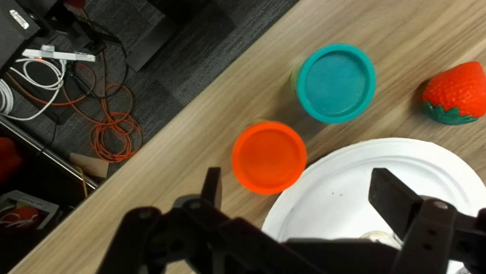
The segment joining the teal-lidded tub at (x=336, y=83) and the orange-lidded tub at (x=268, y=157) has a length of 6.6 cm.
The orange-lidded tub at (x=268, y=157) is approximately 5.1 cm in width.
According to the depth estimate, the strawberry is 20.2 cm from the camera.
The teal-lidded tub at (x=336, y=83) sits 18.4 cm from the camera.
